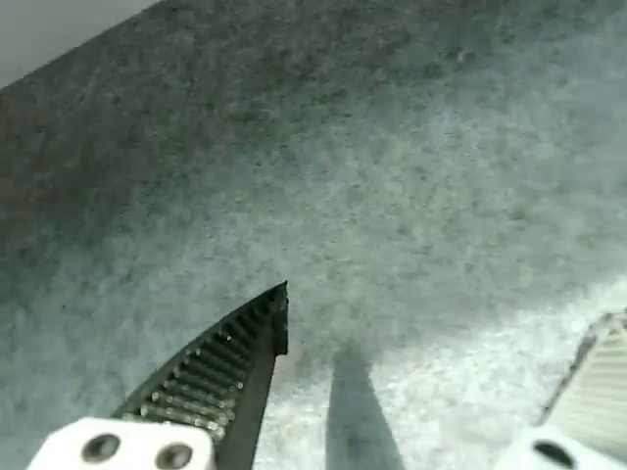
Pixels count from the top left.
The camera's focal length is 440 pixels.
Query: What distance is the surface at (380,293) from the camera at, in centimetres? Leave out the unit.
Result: 14.3
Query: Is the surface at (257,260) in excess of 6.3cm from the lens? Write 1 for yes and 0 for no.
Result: 1
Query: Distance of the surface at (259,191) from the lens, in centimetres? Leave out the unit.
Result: 16.0
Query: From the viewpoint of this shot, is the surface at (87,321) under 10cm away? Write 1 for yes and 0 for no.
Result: 0
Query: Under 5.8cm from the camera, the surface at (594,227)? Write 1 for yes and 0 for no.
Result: 0
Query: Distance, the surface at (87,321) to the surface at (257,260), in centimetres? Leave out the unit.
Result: 6.9
